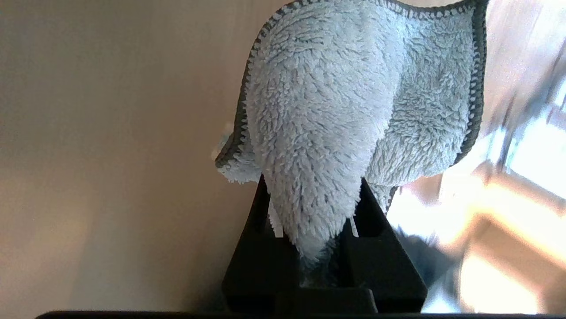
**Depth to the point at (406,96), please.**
0.120 m

